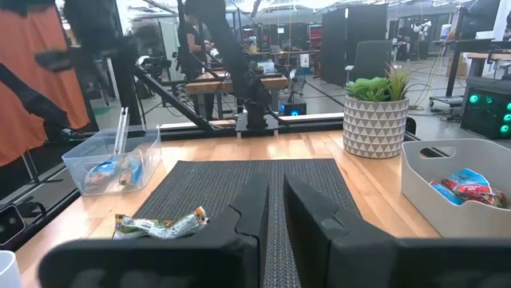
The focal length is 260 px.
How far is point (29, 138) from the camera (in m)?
2.200
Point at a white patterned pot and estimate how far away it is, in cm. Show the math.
Pixel: (375, 119)
Edge pixels: (374, 158), (376, 102)
Size in the image = sqrt((376 - 374)^2 + (158 - 102)^2) = 56 px
True size ≈ 12.0 cm
Depth = focal length * true size / size in the image = 260 * 12.0 / 56 = 55.7 cm
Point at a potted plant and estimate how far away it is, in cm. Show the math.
Pixel: (377, 100)
Edge pixels: (367, 157), (381, 77)
Size in the image = sqrt((381 - 367)^2 + (157 - 77)^2) = 81 px
True size ≈ 17.3 cm
Depth = focal length * true size / size in the image = 260 * 17.3 / 81 = 55.5 cm
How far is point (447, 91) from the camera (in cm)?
389.5
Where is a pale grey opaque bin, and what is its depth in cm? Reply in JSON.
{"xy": [473, 219], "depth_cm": 27.7}
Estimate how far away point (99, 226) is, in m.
0.401
